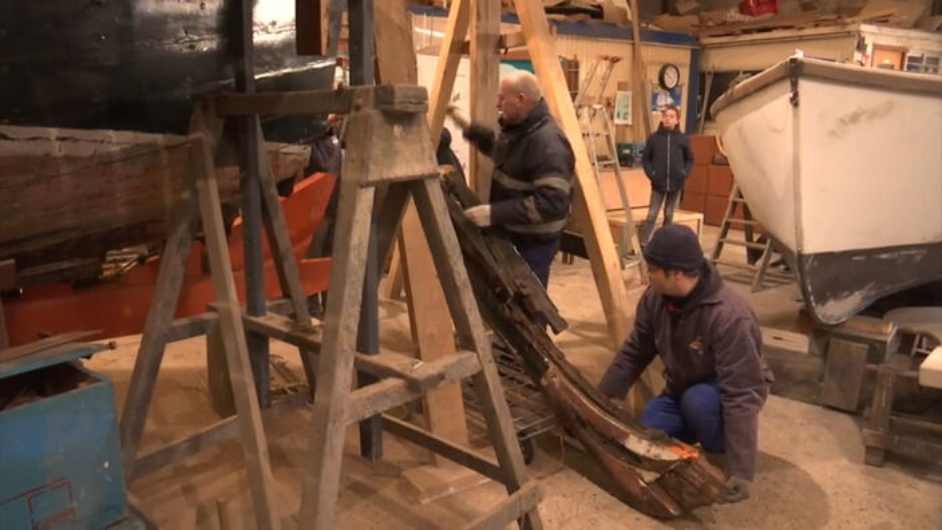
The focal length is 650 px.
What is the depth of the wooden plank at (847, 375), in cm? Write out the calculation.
Edge pixels: (849, 340), (837, 409)
Actual span ≈ 32.4 cm
Apparent span = √((849 - 837)² + (409 - 340)²) = 70 px
Distance = focal length · actual span / apparent span = 650 · 32.4 / 70 = 300.9 cm
